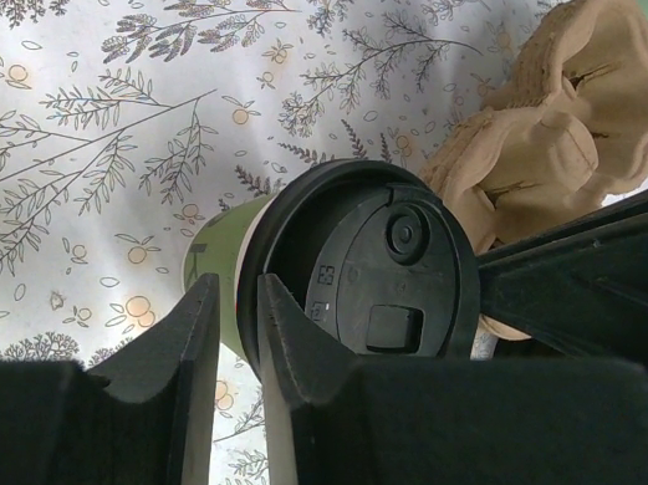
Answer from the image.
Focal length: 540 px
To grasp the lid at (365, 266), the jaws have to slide right.
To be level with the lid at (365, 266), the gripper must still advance 6 mm.
